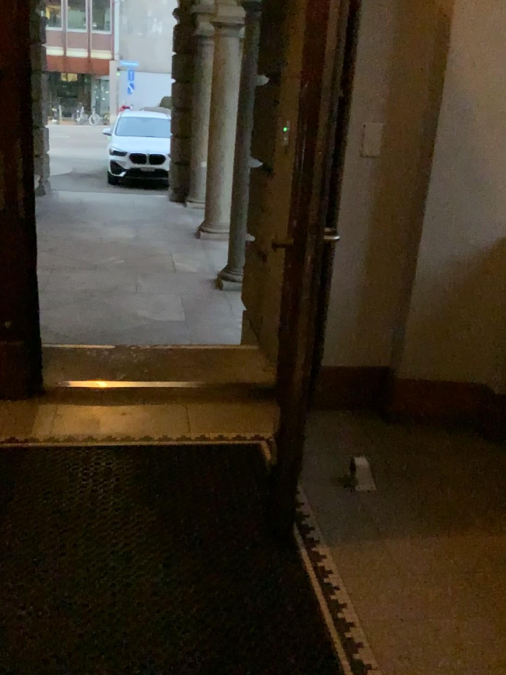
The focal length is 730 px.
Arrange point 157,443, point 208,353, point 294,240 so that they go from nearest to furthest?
point 294,240 → point 157,443 → point 208,353

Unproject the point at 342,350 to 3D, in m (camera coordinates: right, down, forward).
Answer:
(0.43, 0.06, 3.49)

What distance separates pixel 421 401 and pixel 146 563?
1626mm

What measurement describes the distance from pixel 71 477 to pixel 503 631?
1.60 metres

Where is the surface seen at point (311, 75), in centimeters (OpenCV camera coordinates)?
(19, -86, 238)

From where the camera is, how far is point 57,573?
7.25 ft

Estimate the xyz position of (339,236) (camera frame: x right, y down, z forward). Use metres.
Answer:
(0.39, -0.45, 3.30)

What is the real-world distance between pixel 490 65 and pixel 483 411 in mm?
1501

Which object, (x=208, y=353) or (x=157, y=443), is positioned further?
(x=208, y=353)

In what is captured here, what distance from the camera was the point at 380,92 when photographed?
3094mm

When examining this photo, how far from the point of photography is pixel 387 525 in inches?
102

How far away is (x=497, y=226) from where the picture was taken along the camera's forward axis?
10.4 feet

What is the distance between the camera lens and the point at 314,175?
7.66 feet

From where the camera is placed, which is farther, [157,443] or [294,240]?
[157,443]

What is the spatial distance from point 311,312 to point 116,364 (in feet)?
5.83

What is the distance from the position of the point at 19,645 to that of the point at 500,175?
2.54 metres

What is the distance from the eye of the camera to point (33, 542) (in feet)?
7.71

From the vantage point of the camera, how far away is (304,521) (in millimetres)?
2516

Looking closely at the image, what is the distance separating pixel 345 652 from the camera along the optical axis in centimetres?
197

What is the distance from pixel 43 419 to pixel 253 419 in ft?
3.09

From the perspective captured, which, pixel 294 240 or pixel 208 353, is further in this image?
pixel 208 353

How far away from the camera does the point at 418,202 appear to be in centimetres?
328

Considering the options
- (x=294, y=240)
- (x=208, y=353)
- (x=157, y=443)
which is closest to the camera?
(x=294, y=240)
